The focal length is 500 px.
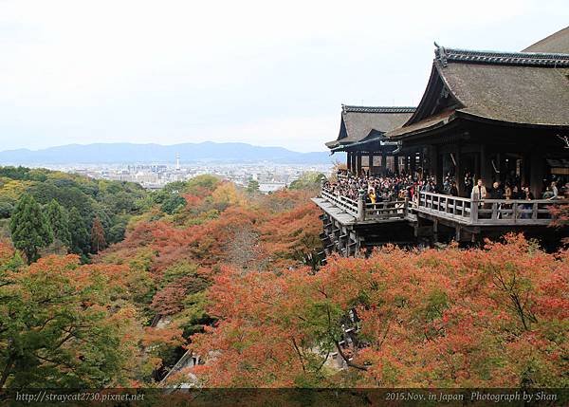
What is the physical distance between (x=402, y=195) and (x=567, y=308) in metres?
11.5

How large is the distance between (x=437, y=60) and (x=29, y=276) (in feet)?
43.6

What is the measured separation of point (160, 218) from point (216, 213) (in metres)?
14.9

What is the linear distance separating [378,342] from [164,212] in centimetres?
5568

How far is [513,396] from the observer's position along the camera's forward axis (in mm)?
7023

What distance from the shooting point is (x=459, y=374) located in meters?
7.73

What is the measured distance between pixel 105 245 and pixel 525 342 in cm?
5370

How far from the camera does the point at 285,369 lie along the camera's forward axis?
34.2 feet

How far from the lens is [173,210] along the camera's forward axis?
2469 inches

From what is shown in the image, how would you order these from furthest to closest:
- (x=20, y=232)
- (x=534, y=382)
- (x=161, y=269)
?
1. (x=20, y=232)
2. (x=161, y=269)
3. (x=534, y=382)

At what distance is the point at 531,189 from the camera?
13.8 metres

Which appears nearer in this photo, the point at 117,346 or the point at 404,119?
the point at 117,346

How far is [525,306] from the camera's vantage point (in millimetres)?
8062

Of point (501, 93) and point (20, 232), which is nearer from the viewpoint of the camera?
point (501, 93)

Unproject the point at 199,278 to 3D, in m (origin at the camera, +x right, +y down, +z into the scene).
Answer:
(-4.53, 4.00, 26.61)

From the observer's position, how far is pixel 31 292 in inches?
505

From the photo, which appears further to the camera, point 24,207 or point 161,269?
point 24,207

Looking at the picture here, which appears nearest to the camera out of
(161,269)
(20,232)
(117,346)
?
(117,346)

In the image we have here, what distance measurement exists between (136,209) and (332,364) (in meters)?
60.8

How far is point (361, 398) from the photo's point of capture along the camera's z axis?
9289mm

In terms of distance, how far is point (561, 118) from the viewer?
41.8ft

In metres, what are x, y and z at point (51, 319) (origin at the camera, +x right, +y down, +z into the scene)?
(-5.96, 2.96, 12.76)

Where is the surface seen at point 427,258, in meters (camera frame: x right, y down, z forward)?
(3.33, 1.28, 11.62)
